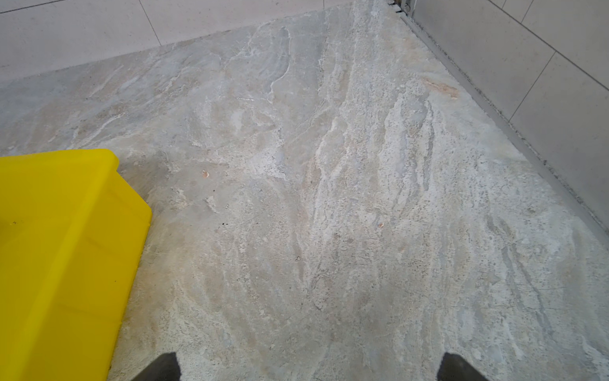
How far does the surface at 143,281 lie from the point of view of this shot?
242 millimetres
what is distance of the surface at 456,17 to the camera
409 millimetres
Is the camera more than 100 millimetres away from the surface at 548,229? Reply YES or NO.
YES
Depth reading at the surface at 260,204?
276 millimetres
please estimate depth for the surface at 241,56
443 millimetres
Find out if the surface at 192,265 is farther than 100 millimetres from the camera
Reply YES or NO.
YES
